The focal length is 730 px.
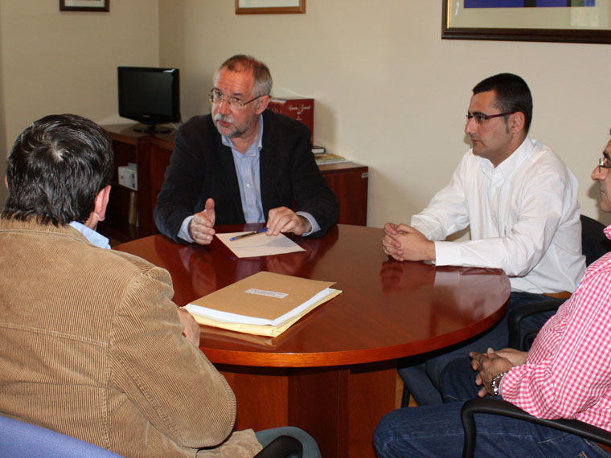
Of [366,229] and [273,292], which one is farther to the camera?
[366,229]

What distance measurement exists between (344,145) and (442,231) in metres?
1.66

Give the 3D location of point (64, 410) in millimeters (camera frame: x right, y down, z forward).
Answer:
(-375, 284, 1138)

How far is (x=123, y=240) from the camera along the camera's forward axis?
561 cm

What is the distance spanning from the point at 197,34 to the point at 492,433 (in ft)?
14.7

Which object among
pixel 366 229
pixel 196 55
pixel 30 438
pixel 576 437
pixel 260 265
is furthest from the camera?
pixel 196 55

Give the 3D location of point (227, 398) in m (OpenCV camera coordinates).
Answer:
(-0.14, 0.31, 1.32)

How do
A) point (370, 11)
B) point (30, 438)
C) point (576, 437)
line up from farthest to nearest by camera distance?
point (370, 11), point (576, 437), point (30, 438)

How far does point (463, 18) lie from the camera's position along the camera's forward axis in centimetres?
333

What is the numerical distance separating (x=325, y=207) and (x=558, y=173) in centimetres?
80

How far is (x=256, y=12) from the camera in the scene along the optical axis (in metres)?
4.77

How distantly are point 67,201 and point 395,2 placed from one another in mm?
2865

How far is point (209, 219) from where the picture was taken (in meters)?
2.29

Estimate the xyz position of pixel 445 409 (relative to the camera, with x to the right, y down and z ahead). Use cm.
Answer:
(34, 43, 176)

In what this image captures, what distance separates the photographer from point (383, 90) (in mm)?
3883

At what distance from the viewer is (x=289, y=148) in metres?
2.88

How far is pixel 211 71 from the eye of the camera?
17.5 ft

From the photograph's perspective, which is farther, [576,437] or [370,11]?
[370,11]

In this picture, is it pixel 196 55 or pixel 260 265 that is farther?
pixel 196 55

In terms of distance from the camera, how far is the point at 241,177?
290 cm

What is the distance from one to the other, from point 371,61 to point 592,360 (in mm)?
2721

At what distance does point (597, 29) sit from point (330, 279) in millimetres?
1604

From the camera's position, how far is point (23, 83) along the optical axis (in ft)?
18.2
